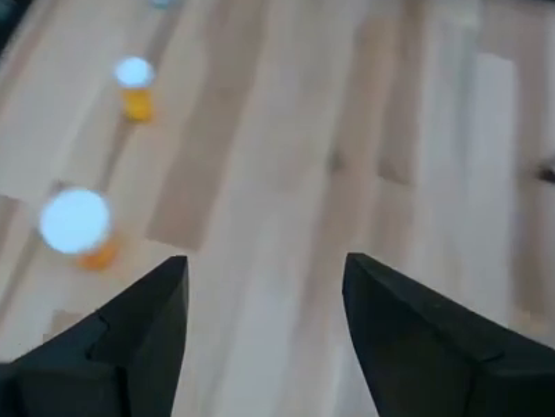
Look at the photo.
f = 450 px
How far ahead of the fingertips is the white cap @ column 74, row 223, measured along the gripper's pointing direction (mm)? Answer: 177
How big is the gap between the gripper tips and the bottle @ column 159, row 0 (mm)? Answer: 417
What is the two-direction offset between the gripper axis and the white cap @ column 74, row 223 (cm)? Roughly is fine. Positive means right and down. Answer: -11, 7
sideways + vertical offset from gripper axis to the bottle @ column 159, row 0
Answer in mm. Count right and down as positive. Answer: -80, -83
